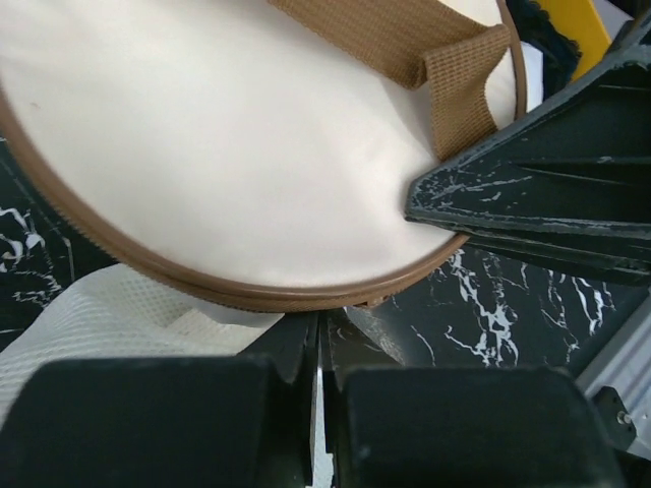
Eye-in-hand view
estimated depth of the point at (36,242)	266 mm.
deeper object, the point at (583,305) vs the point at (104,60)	The point at (583,305).
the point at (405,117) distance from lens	128 mm.
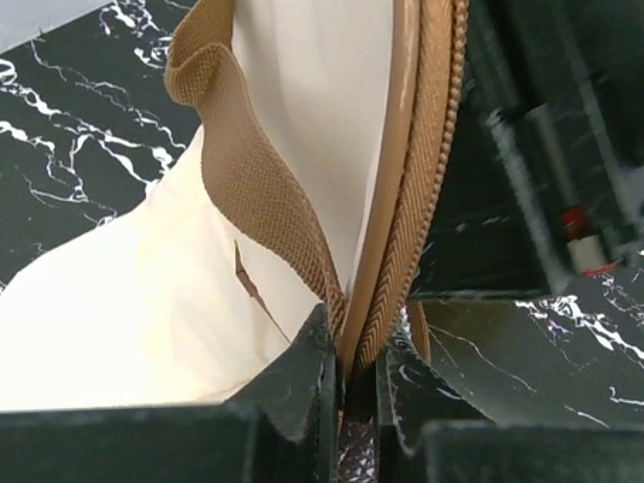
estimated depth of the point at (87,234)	409 mm.
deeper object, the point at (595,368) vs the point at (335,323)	The point at (595,368).
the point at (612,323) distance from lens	424 mm.
